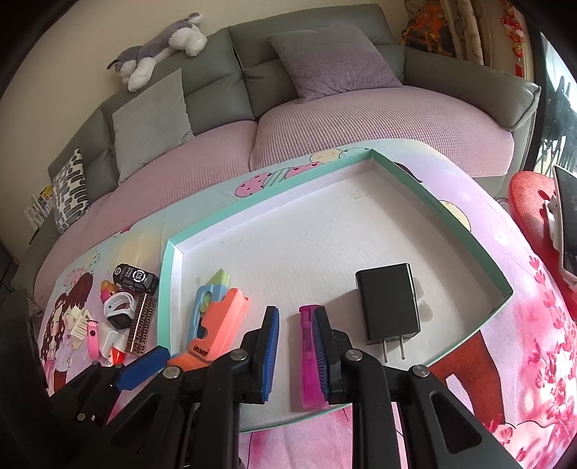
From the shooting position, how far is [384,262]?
18.5 cm

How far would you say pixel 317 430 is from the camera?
121 millimetres

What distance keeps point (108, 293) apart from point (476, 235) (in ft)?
1.533

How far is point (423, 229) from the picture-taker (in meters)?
0.191

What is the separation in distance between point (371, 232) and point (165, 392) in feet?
0.680

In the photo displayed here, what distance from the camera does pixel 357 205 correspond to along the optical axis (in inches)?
9.27

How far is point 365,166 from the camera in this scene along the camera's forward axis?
0.257 metres

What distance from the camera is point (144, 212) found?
0.443 meters

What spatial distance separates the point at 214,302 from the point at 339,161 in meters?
0.211

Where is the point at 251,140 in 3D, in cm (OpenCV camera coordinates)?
(-12.6, -35.4, 61.4)

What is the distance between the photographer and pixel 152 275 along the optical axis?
10.05 inches

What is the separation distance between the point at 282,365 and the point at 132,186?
76.6 centimetres

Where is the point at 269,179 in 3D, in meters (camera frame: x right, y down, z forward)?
(-0.035, -0.117, 0.330)

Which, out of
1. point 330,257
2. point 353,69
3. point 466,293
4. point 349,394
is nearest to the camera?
point 349,394

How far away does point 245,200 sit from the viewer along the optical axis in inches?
10.05

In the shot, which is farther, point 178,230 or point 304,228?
point 178,230

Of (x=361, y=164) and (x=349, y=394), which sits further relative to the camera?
(x=361, y=164)
